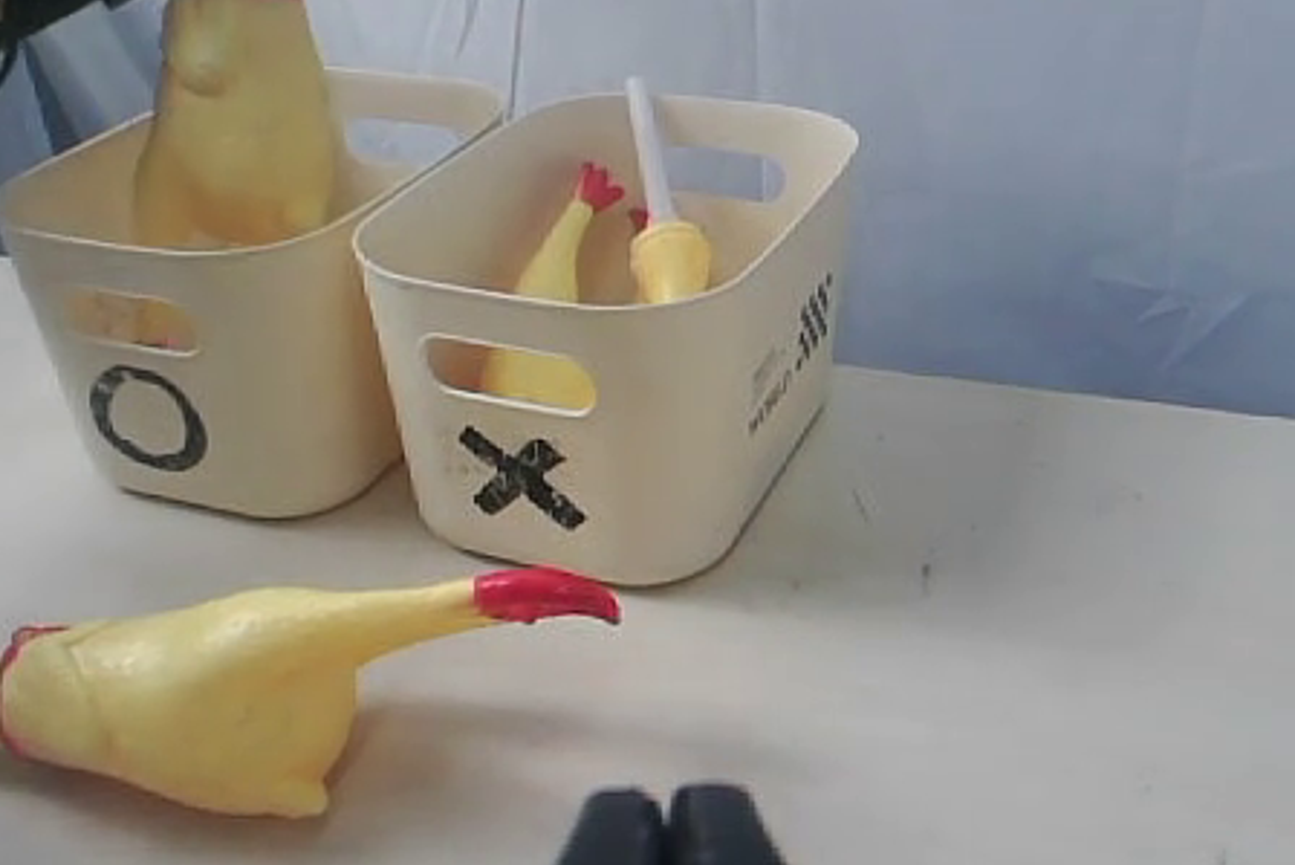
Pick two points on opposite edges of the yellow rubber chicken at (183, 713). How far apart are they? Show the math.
Actual span ≈ 6.9 cm
Endpoints: (177, 612), (189, 806)
Span in the image = sqrt((189 - 177)^2 + (806 - 612)^2) = 194 px
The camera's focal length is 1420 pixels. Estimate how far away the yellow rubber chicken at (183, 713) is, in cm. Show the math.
Depth = focal length * actual span / span in the image = 1420 * 6.9 / 194 = 50.5 cm
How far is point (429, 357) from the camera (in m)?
0.592
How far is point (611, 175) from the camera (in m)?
0.764
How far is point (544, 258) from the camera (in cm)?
71.4
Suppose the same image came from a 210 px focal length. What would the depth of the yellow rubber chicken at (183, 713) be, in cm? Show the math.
Depth = focal length * actual span / span in the image = 210 * 6.9 / 194 = 7.5 cm
